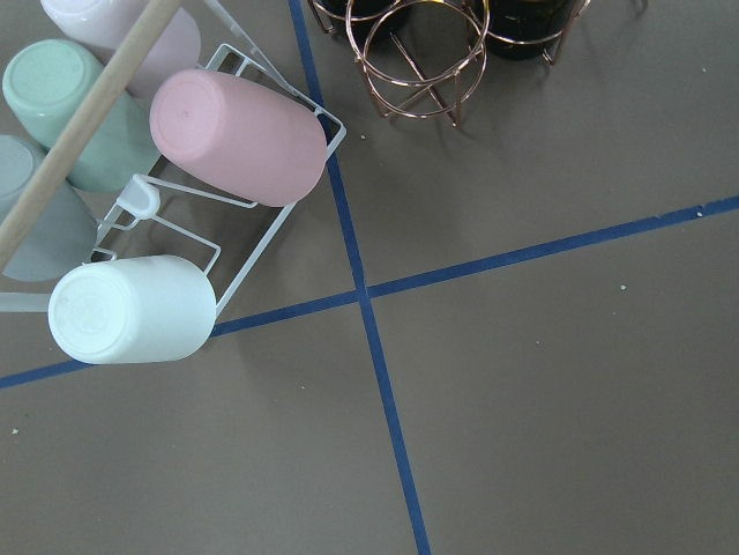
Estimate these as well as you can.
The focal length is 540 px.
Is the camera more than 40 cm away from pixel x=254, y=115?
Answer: No.
